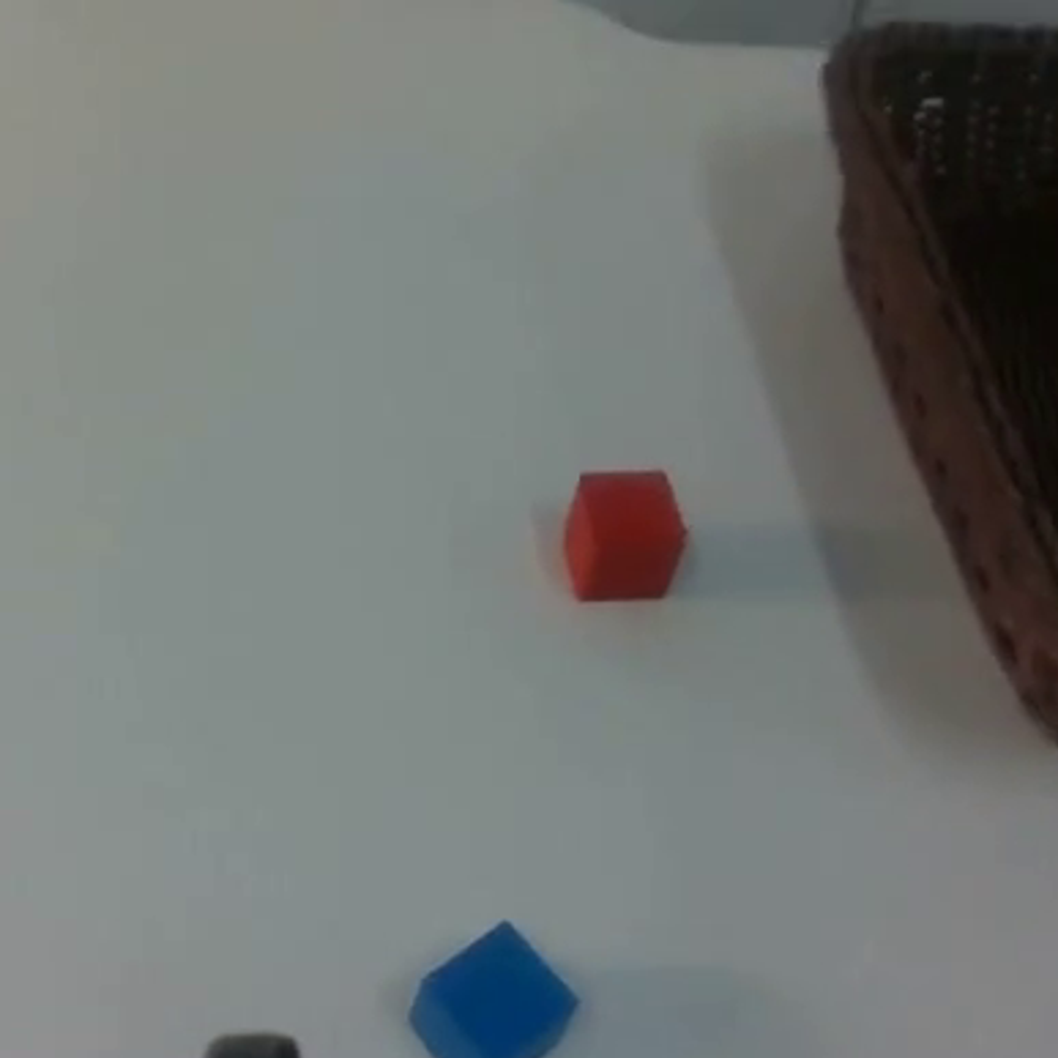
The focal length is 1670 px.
A point one quarter of the way from the basket weave toward the small blue cube near x=493, y=1010 lies on which side of the basket weave, right or left? Answer: Left
Which side of the basket weave, left or right as the camera sees it, would you poke so that it slides closer to the small blue cube near x=493, y=1010? Answer: Right
